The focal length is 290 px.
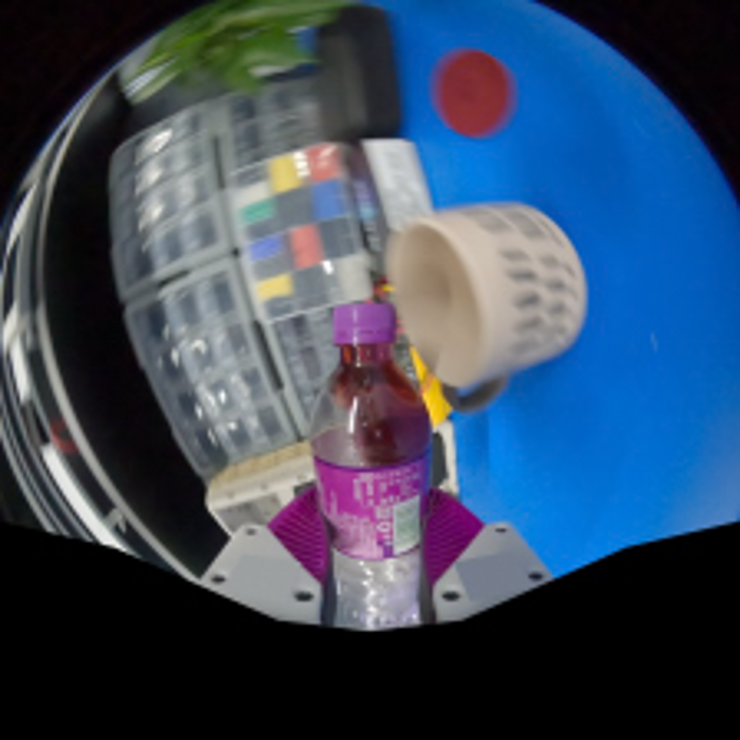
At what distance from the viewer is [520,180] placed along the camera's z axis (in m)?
0.14

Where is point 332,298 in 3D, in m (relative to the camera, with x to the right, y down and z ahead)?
(-0.043, -0.078, 0.313)

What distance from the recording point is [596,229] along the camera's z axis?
0.11 m

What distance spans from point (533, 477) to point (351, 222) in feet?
1.06

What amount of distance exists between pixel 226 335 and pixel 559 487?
1.339ft

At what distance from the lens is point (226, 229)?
297 mm

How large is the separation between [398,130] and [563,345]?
26.5 cm

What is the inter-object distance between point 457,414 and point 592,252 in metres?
0.27

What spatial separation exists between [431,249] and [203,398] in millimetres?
347

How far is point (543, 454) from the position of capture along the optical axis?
21.5 centimetres

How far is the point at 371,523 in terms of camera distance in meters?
0.10

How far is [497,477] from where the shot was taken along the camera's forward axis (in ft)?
0.99

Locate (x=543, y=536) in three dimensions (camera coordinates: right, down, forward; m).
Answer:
(0.188, 0.183, 0.230)

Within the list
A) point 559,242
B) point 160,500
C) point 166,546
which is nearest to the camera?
point 559,242

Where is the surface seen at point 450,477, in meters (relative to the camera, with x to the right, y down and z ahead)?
(0.125, 0.169, 0.418)

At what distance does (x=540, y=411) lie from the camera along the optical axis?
0.21 meters

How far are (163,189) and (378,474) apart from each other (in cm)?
41.9

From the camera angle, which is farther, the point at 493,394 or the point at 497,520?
the point at 497,520

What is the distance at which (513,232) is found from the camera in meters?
0.12

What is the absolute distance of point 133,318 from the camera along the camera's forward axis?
0.28m

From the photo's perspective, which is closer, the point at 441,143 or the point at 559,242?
the point at 559,242

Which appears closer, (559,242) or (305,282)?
(559,242)

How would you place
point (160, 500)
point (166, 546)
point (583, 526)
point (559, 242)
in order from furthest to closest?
1. point (160, 500)
2. point (166, 546)
3. point (583, 526)
4. point (559, 242)
